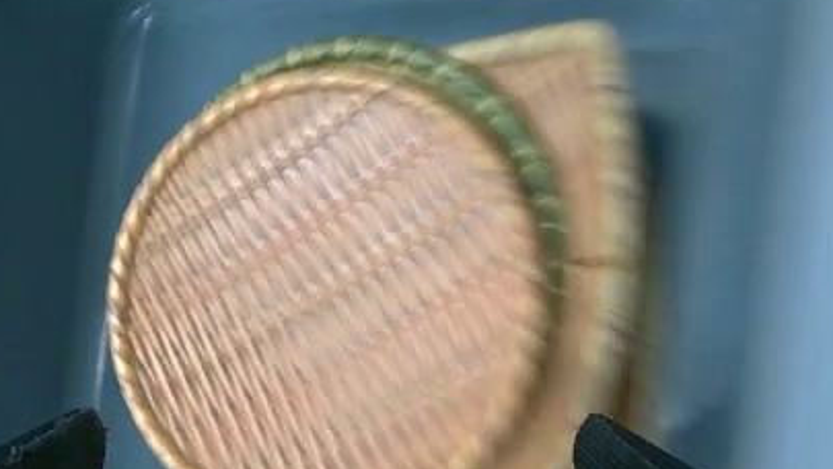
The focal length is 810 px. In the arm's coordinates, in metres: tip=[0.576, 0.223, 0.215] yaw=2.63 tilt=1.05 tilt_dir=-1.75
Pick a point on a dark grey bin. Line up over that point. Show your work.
Dark grey bin: pixel (42, 1)
Where the gripper would land: (597, 414)
Gap right in the image ≈ -0.252 m
Gap up in the image ≈ 0.202 m
Image right, in the arm's axes = (cos(yaw), sin(yaw)) = (cos(2.63), sin(2.63)) = (-0.872, 0.490)
Image up, in the arm's axes = (-sin(yaw), cos(yaw)) = (-0.490, -0.872)
Move = gap right × image right + gap up × image up = -0.252 × (-0.872, 0.490) + 0.202 × (-0.490, -0.872) = (0.121, -0.300) m
Goal = tip + move = (0.576, 0.223) + (0.121, -0.300) = (0.697, -0.077) m
Length of the move = √(0.121² + (-0.300)²) = 0.323 m
Lined up already (within 0.02 m)? 0.323 ≥ 0.02, so no
